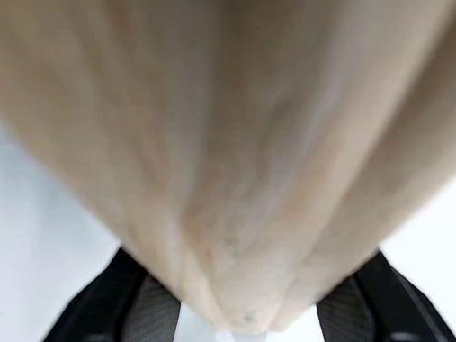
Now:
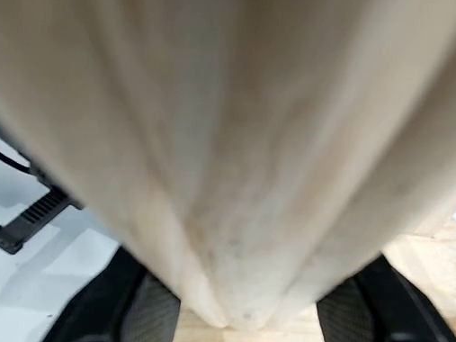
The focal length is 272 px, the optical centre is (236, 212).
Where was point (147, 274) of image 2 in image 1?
on the gripper
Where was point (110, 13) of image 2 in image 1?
out of view
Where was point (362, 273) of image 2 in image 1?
on the gripper
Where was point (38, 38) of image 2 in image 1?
out of view
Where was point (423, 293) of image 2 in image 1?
on the gripper
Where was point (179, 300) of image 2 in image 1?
on the gripper
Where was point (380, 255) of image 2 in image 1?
on the gripper
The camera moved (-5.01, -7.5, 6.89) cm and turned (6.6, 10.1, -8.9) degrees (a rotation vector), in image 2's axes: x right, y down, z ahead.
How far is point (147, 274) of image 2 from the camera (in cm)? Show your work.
Same point in image 1: it moves with the camera, so can't triangulate
Depth by eye ~ 6.3 cm
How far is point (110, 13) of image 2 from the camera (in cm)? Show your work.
Same point in image 1: out of view, so can't triangulate
Depth by eye ~ 4.2 cm
